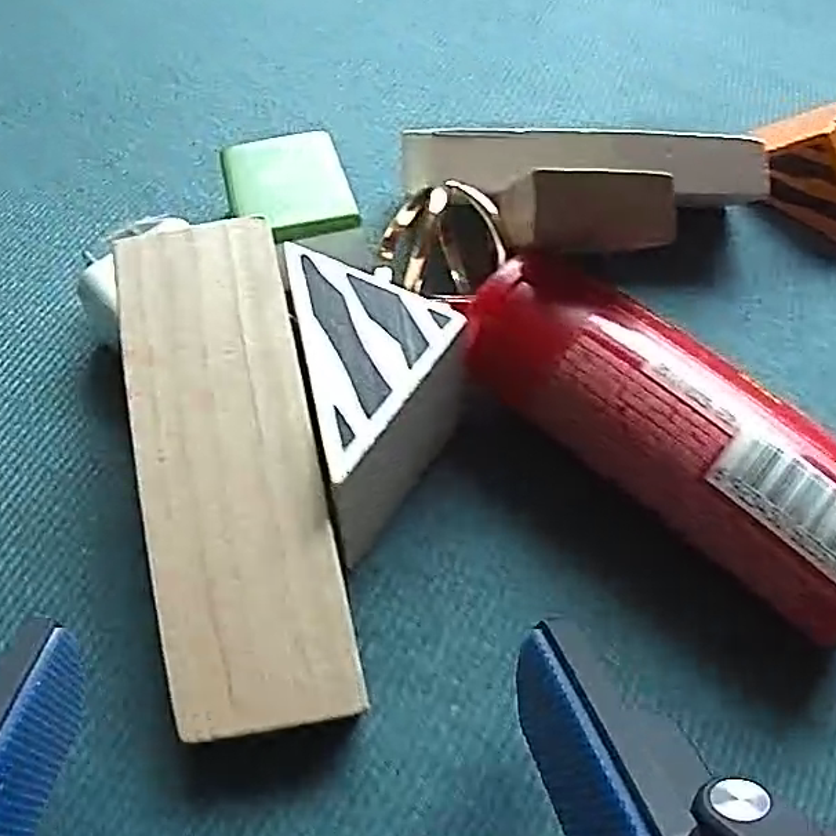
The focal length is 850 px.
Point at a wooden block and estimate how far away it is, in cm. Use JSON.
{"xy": [242, 545], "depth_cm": 13.1}
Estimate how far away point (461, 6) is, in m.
0.30
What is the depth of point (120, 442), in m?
0.18
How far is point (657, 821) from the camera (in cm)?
7.4
